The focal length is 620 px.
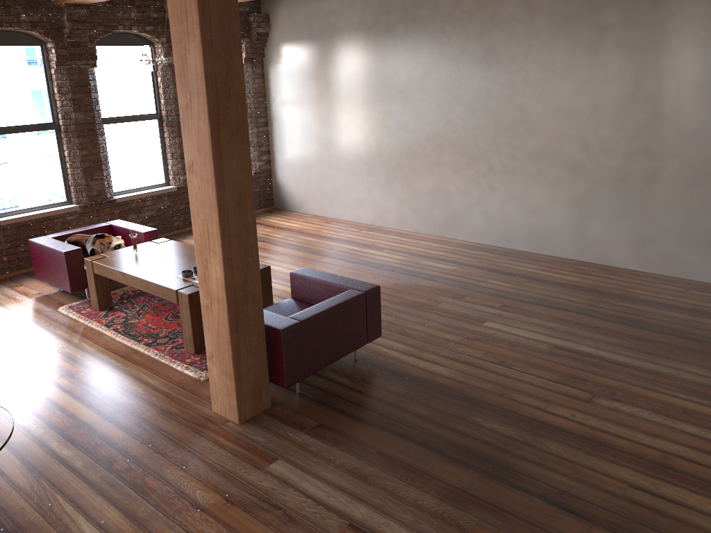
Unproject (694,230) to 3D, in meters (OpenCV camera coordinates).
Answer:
(3.49, -0.08, 6.33)

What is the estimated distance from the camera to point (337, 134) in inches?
363

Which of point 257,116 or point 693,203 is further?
point 257,116

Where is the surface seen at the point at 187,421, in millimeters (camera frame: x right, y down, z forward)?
(-1144, 1247, 4178)

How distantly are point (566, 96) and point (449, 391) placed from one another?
400 cm

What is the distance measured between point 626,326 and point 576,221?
1.98 m

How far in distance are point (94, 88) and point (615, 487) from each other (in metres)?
7.37

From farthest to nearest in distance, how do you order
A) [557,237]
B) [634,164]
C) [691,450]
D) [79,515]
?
[557,237], [634,164], [691,450], [79,515]

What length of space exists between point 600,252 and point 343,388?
392 cm

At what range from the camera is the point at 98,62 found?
805 cm

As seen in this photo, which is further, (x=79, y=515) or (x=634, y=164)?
(x=634, y=164)

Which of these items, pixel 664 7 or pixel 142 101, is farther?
pixel 142 101

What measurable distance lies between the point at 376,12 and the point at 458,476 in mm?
6464

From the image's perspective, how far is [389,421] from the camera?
13.4ft

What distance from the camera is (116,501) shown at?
342 cm

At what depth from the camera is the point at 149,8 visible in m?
8.23

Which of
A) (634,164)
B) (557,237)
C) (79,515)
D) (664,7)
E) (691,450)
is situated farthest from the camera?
(557,237)

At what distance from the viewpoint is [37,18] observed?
718cm

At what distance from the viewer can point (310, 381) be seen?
465cm

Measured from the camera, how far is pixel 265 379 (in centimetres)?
423

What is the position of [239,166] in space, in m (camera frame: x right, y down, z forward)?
(-0.72, -0.44, 3.79)

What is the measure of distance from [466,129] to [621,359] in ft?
12.6

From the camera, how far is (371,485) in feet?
11.4
